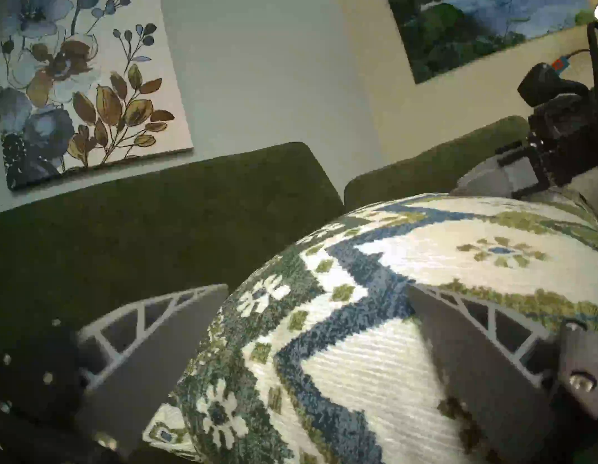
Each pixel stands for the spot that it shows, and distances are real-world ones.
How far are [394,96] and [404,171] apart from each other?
121.0cm

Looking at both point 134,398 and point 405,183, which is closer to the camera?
point 134,398

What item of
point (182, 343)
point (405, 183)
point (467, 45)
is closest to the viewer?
point (182, 343)

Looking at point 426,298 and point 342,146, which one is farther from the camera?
point 342,146

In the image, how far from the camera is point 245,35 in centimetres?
113.3

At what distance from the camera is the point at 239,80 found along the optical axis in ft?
3.677

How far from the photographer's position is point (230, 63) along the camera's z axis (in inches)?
42.96

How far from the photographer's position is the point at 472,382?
0.069m

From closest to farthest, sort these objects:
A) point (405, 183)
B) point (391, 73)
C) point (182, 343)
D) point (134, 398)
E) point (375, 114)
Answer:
point (134, 398) → point (182, 343) → point (405, 183) → point (391, 73) → point (375, 114)

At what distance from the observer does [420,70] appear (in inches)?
53.85

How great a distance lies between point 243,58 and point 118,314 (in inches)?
52.66

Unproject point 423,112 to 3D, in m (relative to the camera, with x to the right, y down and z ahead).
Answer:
(0.715, -0.689, 1.451)

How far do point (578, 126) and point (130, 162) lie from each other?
107.9 cm

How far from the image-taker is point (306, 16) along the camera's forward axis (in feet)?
4.468

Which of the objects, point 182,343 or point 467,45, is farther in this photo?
point 467,45

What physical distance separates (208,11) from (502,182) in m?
1.342

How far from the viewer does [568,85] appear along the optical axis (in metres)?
0.189

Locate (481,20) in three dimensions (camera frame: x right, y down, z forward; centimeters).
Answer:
(87.5, -102.0, 103.3)

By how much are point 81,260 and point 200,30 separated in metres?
1.035

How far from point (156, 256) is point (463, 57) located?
1589 mm

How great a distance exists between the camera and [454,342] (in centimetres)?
7.9

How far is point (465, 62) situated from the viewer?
1.176 metres

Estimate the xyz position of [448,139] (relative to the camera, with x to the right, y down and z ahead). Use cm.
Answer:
(83.5, -51.3, 140.0)
